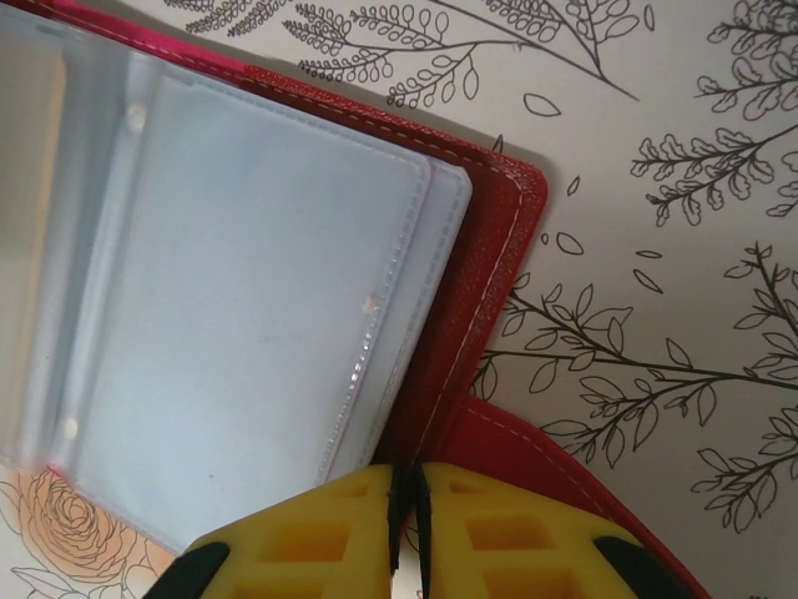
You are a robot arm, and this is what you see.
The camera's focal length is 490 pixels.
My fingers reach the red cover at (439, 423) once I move 0.006 metres right, 0.013 metres up and 0.003 metres forward.
